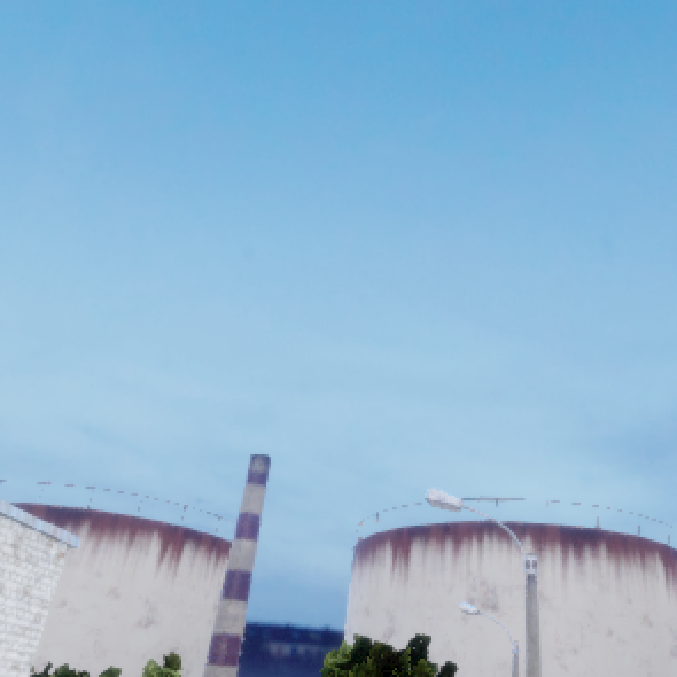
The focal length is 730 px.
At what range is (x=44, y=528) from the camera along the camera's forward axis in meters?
31.0

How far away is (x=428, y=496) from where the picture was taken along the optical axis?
1780 cm

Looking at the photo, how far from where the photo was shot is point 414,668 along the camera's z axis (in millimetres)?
45624

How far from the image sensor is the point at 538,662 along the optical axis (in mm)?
16062

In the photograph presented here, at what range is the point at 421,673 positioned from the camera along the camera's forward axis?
4548cm

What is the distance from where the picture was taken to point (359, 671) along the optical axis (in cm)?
4514

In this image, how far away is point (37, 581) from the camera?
31.4 meters

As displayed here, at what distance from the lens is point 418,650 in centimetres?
4696

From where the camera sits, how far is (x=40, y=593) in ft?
104
